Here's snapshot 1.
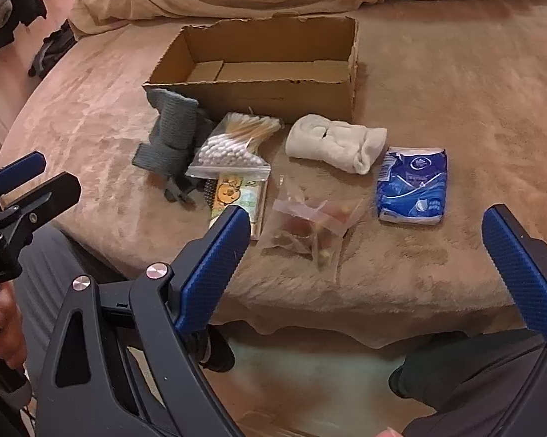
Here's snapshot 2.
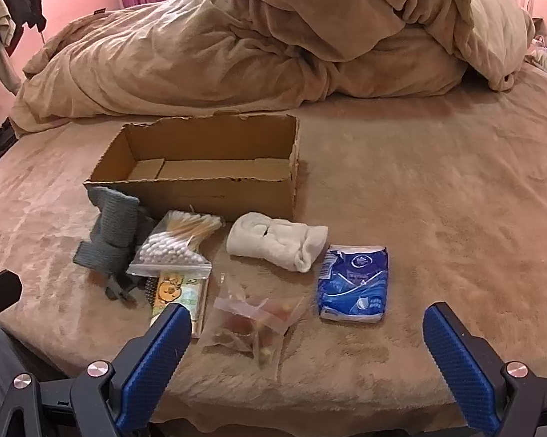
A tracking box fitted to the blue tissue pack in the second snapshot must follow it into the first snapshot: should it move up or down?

up

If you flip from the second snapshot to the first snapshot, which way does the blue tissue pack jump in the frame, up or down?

up

